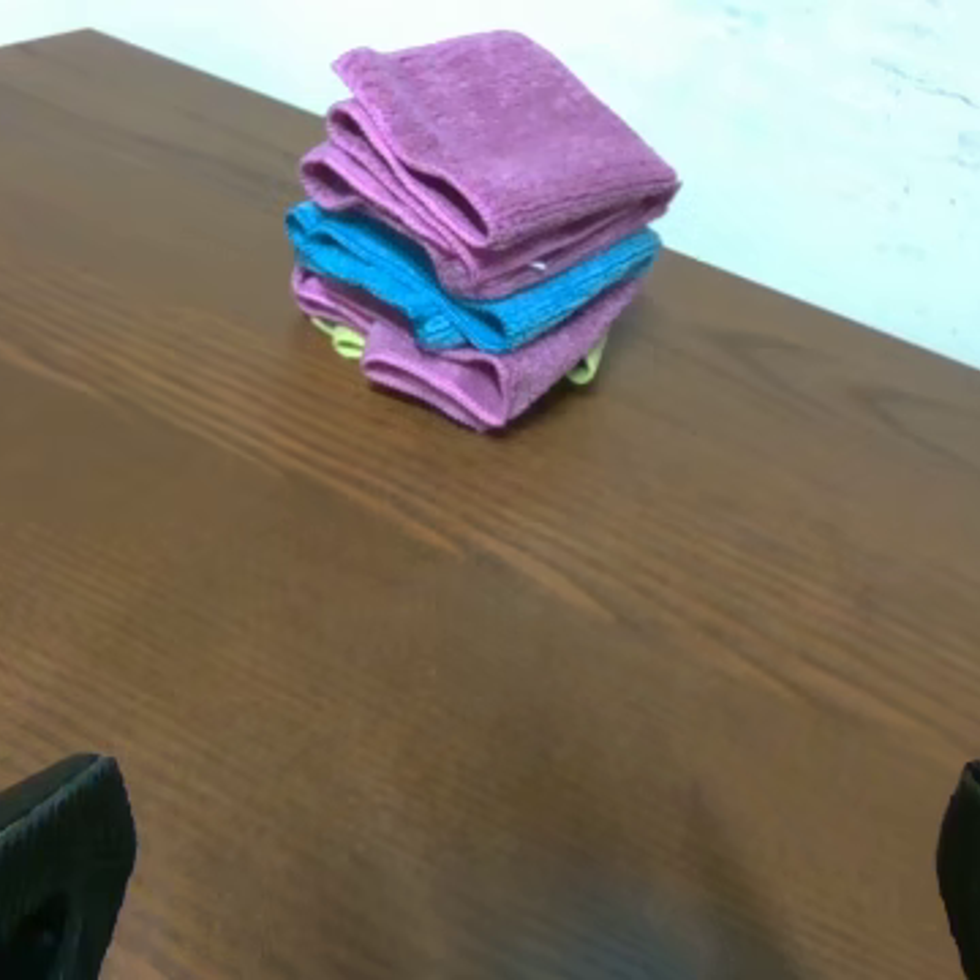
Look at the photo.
the blue cloth at column 349, row 249 offset above or below gripper aim (wrist camera): 2 millimetres up
the blue cloth at column 349, row 249 forward separation from the fingertips along the tool axis: 300 millimetres
tool tip to the purple cloth at column 483, row 385 along axis: 287 millimetres
lateral correction for the blue cloth at column 349, row 249: 75 millimetres left
TCP lateral offset to the purple cloth at column 483, row 385: 20 millimetres left
